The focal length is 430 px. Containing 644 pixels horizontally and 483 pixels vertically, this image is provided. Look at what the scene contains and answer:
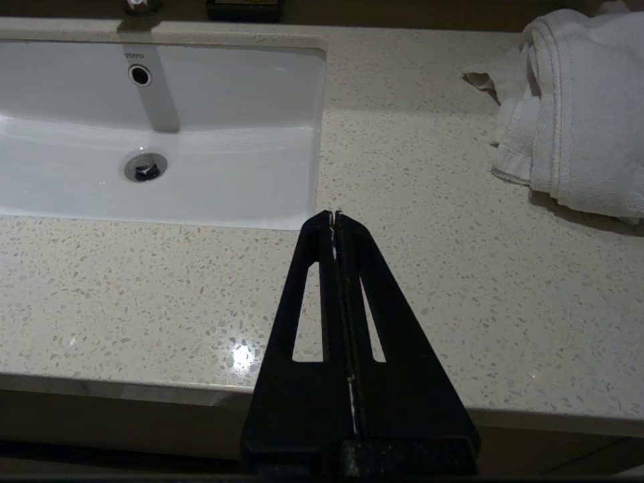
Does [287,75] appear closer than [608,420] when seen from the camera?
No

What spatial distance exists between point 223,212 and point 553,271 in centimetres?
34.4

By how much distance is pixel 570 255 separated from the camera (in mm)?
284

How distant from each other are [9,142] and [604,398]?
2.338ft

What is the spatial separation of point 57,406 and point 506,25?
22.26 inches

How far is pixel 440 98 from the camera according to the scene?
40.6 centimetres

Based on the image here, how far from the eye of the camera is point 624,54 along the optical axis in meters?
0.301

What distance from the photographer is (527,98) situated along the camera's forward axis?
0.320 metres

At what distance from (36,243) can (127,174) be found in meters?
0.284

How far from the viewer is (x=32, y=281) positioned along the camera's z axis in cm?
26.5

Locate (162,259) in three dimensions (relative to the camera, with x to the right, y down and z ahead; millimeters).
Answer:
(-106, 12, 281)

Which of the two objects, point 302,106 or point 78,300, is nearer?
point 78,300

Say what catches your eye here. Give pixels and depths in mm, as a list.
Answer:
- towel (616, 106): 279 mm

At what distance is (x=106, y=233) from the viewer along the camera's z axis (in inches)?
11.57

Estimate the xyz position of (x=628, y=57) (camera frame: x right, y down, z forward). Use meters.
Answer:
(0.208, -0.125, 0.300)

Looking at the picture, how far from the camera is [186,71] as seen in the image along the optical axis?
535 millimetres

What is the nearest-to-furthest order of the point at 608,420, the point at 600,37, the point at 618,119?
the point at 608,420 → the point at 618,119 → the point at 600,37

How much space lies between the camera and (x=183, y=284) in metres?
0.264
